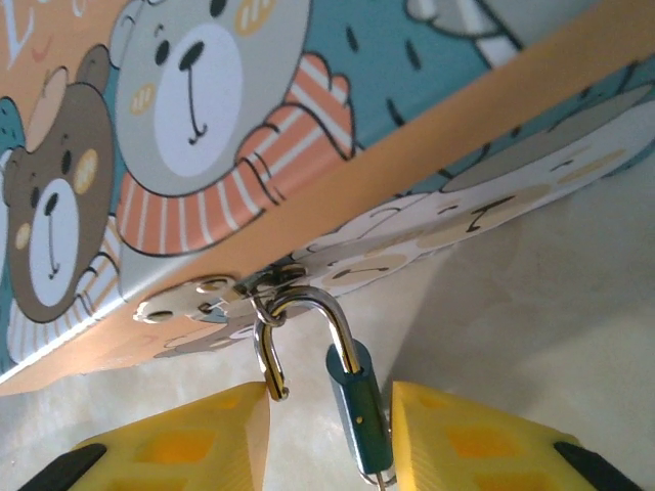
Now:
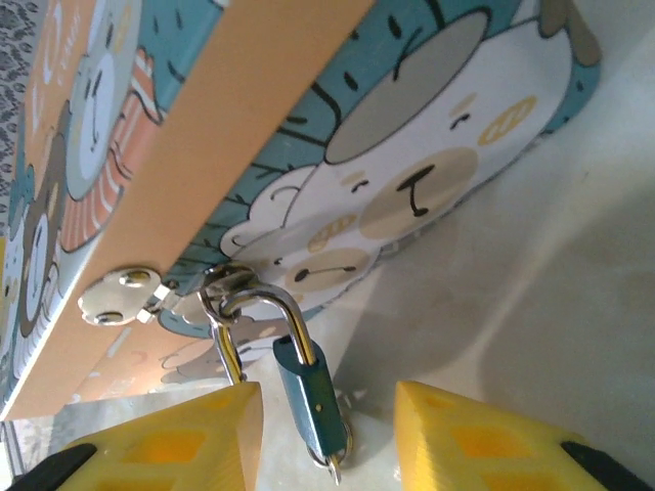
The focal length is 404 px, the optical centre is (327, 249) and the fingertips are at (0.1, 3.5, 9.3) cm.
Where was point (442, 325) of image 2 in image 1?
[497, 326]
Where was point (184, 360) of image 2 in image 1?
[187, 340]
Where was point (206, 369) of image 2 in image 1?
[200, 345]
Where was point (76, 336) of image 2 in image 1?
[114, 330]
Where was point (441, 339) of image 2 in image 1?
[495, 338]
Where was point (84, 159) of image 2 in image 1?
[170, 146]
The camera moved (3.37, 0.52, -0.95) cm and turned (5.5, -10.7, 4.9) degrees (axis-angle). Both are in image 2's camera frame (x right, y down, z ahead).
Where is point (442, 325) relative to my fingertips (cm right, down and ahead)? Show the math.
In image 1: (497, 326)
Lens distortion: small
Corrected for the turn = (497, 326) rotated by (-5.5, 10.7, -4.9) degrees = (609, 357)
Parallax in x = 609 − 442 = 167 px
Pixels from centre = 609 − 327 = 282 px
Depth = (focal length × move right − pixels from centre × move ahead) / parallax = (404 × 3.37 − 282 × (-0.95)) / 167 = (1361.48 − (-267.9)) / 167 = 1629.38 / 167 = 9.8 cm
Right of the camera = (x − centre x) × depth / focal length = (442 − 327) × 9.8 / 404 = 2.8 cm
Down from the camera = (y − centre y) × depth / focal length = (325 − 249) × 9.8 / 404 = 1.8 cm
From the fingertips = (right, down, depth) − fingertips = (2.8, 1.8, 9.8) − (0.1, 3.5, 9.3) = (2.7, -1.7, 0.5) cm
Would the fingertips close on that exact spot? maybe
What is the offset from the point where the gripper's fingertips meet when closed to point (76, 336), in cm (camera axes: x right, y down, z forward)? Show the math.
In image 1: (114, 330)
Lens distortion: small
Corrected for the turn = (114, 330) rotated by (-5.5, 10.7, -4.9) degrees = (207, 378)
Parallax in x = 207 − 76 = 131 px
Pixels from centre = 207 − 327 = -120 px
Depth = (focal length × move right − pixels from centre × move ahead) / parallax = (404 × 3.37 − (-120) × (-0.95)) / 131 = (1361.48 − 114) / 131 = 1247.48 / 131 = 9.5 cm
Right of the camera = (x − centre x) × depth / focal length = (76 − 327) × 9.5 / 404 = -5.9 cm
Down from the camera = (y − centre y) × depth / focal length = (336 − 249) × 9.5 / 404 = 2.0 cm
From the fingertips = (right, down, depth) − fingertips = (-5.9, 2.0, 9.5) − (0.1, 3.5, 9.3) = (-6.0, -1.5, 0.2) cm
Would the fingertips close on that exact spot? no
